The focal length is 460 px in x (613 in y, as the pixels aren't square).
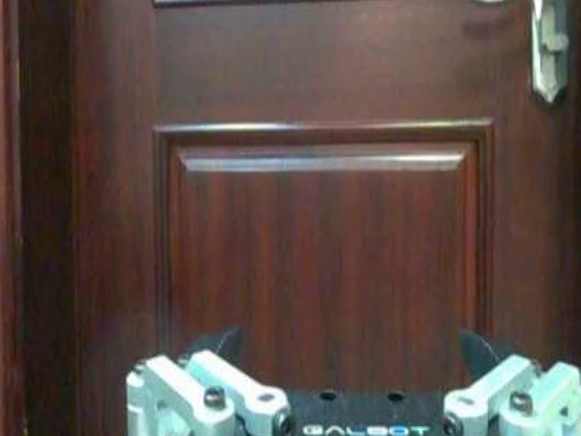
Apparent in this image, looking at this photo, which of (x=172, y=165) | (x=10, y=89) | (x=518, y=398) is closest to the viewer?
(x=518, y=398)

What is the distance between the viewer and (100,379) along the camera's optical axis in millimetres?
636

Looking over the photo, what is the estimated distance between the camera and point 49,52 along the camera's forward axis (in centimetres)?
57.2

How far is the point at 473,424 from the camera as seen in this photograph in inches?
4.81

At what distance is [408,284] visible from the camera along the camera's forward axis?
0.575 metres

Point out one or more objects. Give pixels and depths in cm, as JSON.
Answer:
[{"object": "handle", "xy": [538, 2], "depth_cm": 51.7}]

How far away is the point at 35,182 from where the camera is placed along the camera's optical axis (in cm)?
56.0

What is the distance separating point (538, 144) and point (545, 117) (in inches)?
1.03

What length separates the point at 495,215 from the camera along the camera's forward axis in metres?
0.552

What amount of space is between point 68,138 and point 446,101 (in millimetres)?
482

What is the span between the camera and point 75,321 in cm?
62.6

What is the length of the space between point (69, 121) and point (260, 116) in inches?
9.68

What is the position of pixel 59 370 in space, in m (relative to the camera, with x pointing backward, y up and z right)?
(-0.604, -0.143, -0.288)

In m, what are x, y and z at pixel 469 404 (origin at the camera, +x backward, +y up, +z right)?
(-0.127, -0.040, 0.051)

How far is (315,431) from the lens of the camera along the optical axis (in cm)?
13.4

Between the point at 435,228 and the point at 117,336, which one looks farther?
the point at 117,336

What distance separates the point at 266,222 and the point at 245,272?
5.6cm
